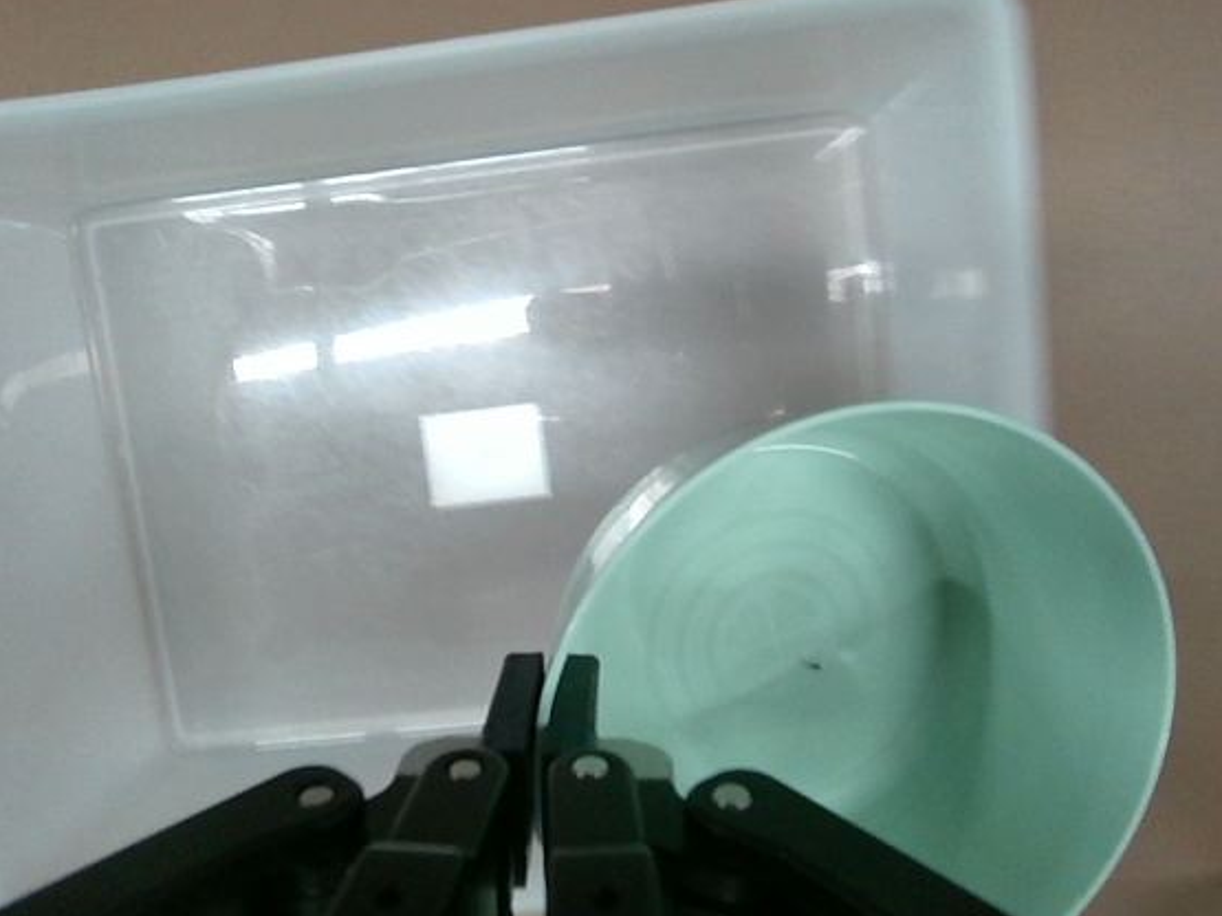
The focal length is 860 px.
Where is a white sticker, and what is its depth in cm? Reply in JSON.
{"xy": [487, 452], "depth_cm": 32.7}
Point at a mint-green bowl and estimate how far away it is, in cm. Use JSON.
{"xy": [881, 650], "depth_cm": 19.3}
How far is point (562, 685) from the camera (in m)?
0.145
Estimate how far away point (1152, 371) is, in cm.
31.8
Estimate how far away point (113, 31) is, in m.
0.316
